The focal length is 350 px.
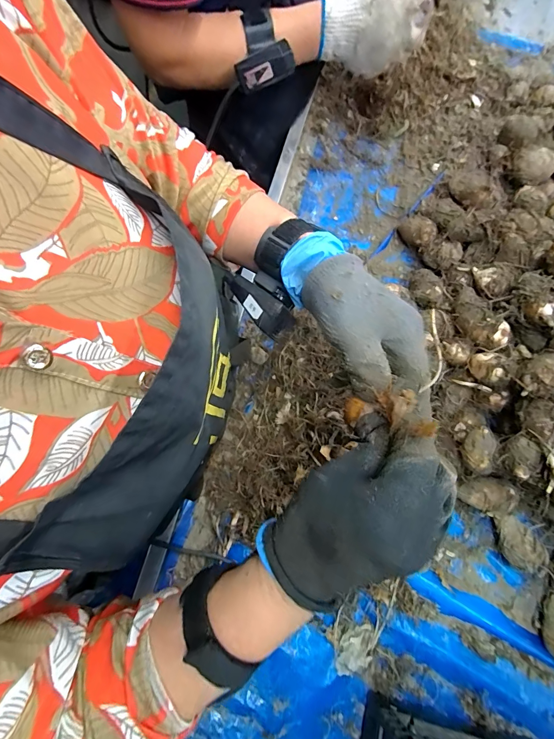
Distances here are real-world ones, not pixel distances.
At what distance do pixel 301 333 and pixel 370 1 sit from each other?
1.321ft

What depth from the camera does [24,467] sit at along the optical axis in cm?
16.6

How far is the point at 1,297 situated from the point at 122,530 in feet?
0.48

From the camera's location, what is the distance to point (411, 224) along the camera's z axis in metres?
0.51

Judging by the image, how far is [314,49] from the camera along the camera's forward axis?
1.517ft

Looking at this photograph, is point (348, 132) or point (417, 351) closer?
point (417, 351)

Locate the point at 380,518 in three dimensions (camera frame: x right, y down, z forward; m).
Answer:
(0.051, 0.074, 0.175)

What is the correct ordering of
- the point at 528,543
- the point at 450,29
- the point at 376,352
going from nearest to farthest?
the point at 376,352 → the point at 528,543 → the point at 450,29

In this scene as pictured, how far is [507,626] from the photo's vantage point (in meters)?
0.41

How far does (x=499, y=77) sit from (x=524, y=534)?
0.72 m

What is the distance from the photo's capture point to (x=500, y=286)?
0.44 metres

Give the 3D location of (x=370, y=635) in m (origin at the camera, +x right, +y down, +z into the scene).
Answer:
(0.105, 0.300, 0.398)

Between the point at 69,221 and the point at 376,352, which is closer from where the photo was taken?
the point at 69,221

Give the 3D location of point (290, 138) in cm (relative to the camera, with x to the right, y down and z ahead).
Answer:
(2.2, -36.2, 55.5)

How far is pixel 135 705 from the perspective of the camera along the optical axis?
0.687 feet

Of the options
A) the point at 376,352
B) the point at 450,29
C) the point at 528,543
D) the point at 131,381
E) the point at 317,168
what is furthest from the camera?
the point at 450,29

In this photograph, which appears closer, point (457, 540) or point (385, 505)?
point (385, 505)

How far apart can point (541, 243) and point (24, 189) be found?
0.55 metres

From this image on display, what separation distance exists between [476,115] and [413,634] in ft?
2.54

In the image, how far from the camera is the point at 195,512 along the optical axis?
433 mm

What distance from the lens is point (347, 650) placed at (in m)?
0.39

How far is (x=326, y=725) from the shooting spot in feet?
1.28

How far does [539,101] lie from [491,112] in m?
0.07
